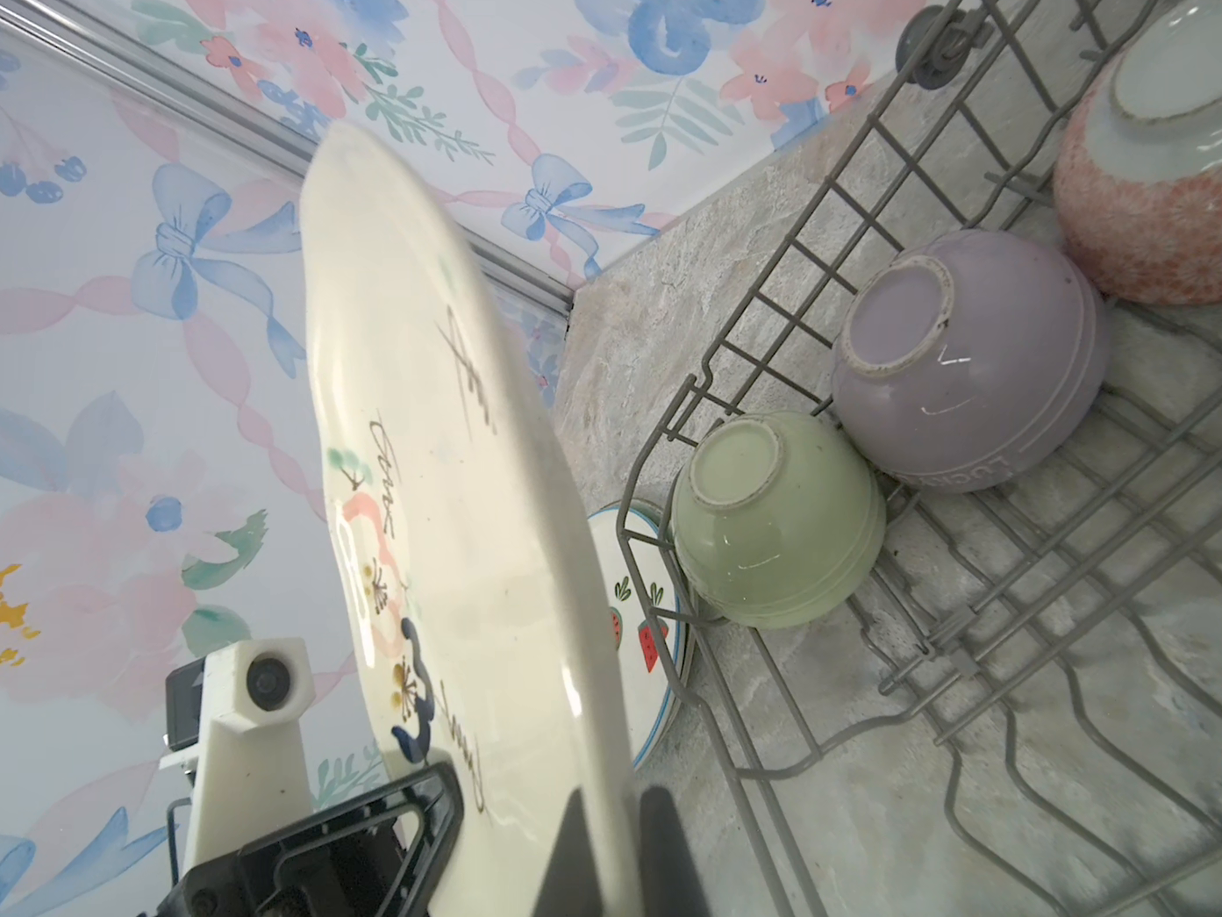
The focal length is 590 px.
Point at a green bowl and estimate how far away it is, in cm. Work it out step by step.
Position in the image: (777, 512)
Edges: (700, 444), (849, 594)
Span in pixels = √((849 - 700)² + (594 - 444)²) = 211 px
Real span ≈ 10.1 cm
Depth = focal length · real span / span in pixels = 590 · 10.1 / 211 = 28.2 cm
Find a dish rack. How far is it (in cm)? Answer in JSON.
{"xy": [1168, 651], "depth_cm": 21.4}
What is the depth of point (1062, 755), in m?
0.23
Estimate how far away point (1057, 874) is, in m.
0.22
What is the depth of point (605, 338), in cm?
63.6
